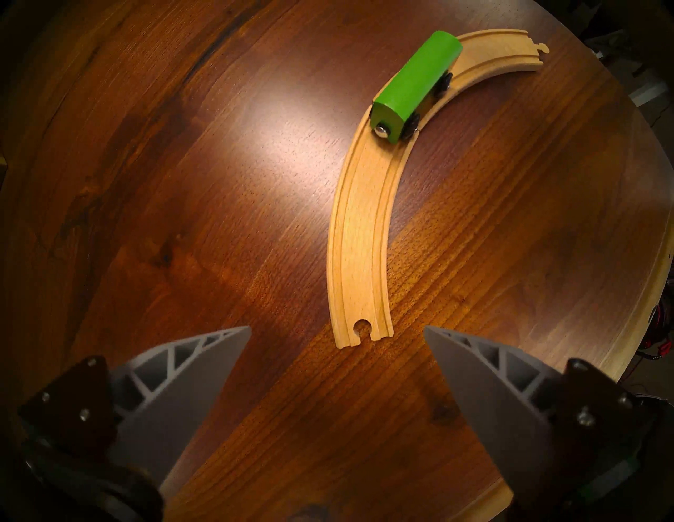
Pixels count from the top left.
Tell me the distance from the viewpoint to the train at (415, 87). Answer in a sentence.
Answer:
In this image, the depth of the train at (415, 87) is roughly 0.133 m.
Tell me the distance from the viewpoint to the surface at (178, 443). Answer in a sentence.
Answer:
In this image, the depth of the surface at (178, 443) is roughly 0.066 m.
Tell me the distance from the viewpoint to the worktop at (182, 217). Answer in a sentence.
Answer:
In this image, the depth of the worktop at (182, 217) is roughly 0.185 m.
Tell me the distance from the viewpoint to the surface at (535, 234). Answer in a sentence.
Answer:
In this image, the depth of the surface at (535, 234) is roughly 0.177 m.
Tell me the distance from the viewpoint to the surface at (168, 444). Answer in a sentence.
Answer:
In this image, the depth of the surface at (168, 444) is roughly 0.062 m.
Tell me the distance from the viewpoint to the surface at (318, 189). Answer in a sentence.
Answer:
In this image, the depth of the surface at (318, 189) is roughly 0.182 m.
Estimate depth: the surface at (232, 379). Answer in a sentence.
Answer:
Seen from the camera, the surface at (232, 379) lies at a depth of 0.186 m.
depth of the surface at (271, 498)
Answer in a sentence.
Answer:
The picture puts the surface at (271, 498) at a depth of 0.187 m.
